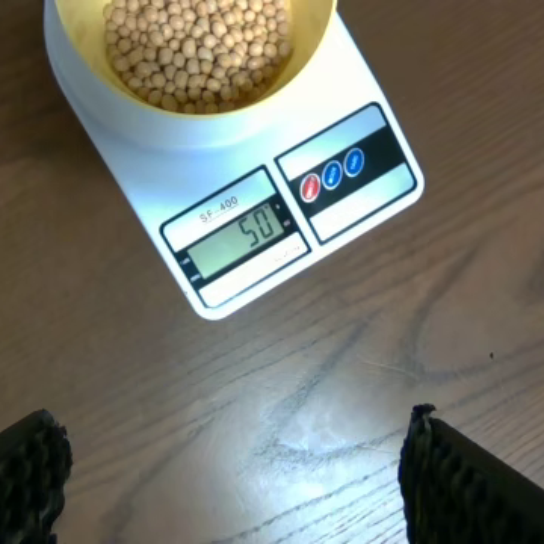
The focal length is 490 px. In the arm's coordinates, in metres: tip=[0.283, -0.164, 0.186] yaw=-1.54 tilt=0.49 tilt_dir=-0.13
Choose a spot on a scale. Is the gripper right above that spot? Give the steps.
Scale: at (257, 186)
Going straight down, the gripper lands at: (209, 338)
Offset right in the picture ≈ 0.025 m
Offset up in the picture ≈ 0.085 m
Picture right, in the arm's axes = (cos(yaw), sin(yaw)) = (cos(-1.54), sin(-1.54)) = (0.031, -1.000)
Picture up, in the arm's axes = (-sin(yaw), cos(yaw)) = (1.000, 0.031)
Move = offset right * picture right + offset up * picture up = 0.025 * (0.031, -1.000) + 0.085 * (1.000, 0.031) = (0.086, -0.022) m
Target = tip + move = (0.283, -0.164) + (0.086, -0.022) = (0.369, -0.186) m
Distance to move = sqrt(0.086^2 + (-0.022)^2) = 0.089 m
Lined up (within 0.02 m)? 0.089 >= 0.02, so no
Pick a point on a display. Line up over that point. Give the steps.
Display: at (254, 228)
Going straight down, the gripper lands at: (209, 338)
Offset right in the picture ≈ 0.024 m
Offset up in the picture ≈ 0.063 m
Picture right, in the arm's axes = (cos(yaw), sin(yaw)) = (cos(-1.54), sin(-1.54)) = (0.031, -1.000)
Picture up, in the arm's axes = (-sin(yaw), cos(yaw)) = (1.000, 0.031)
Move = offset right * picture right + offset up * picture up = 0.024 * (0.031, -1.000) + 0.063 * (1.000, 0.031) = (0.064, -0.022) m
Target = tip + move = (0.283, -0.164) + (0.064, -0.022) = (0.347, -0.186) m
Distance to move = sqrt(0.064^2 + (-0.022)^2) = 0.068 m
Lined up already (within 0.02 m)? 0.068 >= 0.02, so no
